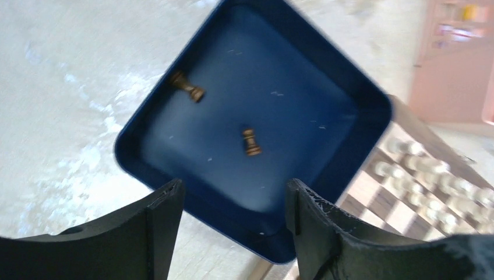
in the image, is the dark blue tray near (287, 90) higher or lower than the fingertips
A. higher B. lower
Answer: A
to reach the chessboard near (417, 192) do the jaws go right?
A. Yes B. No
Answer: A
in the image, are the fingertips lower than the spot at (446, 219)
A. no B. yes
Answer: A
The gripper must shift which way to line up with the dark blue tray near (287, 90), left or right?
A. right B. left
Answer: A
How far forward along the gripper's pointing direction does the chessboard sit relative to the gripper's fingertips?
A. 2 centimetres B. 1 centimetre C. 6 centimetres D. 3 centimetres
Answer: C
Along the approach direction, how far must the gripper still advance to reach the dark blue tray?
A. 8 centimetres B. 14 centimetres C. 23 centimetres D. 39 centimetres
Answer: B
